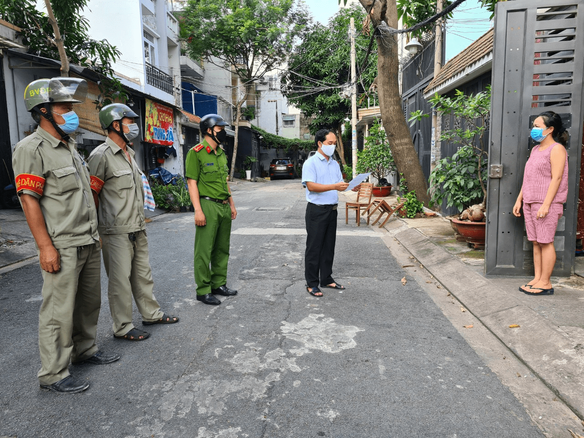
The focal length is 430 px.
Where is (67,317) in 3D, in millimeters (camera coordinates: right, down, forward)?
(-1480, 649, 2865)

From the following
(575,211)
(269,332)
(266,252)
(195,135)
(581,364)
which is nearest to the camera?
(581,364)

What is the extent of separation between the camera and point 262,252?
23.4 ft

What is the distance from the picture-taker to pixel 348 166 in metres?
24.0

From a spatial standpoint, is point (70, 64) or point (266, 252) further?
point (70, 64)

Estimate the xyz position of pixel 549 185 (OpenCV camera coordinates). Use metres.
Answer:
(2.60, -0.34, 4.38)

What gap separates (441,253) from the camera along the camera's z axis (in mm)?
6473

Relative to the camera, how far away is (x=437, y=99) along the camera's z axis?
7.32m

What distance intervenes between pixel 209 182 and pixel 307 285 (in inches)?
64.4

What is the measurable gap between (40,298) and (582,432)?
16.6 ft

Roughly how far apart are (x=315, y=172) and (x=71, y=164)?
2550 mm

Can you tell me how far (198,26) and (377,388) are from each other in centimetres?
2641

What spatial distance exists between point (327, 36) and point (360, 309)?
24571mm

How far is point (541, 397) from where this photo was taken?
110 inches

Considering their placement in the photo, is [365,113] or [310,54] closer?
[365,113]

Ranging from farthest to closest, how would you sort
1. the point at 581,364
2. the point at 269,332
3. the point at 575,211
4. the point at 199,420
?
the point at 575,211 > the point at 269,332 > the point at 581,364 > the point at 199,420

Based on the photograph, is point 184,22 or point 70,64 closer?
point 70,64

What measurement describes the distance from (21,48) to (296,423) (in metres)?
10.6

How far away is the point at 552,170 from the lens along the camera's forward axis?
4.34 meters

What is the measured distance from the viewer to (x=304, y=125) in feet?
163

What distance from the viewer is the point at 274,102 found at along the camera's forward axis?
46.1 m

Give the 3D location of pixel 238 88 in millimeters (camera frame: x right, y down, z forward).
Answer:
(-3754, -9153, 30406)

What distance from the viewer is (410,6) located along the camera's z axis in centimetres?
965
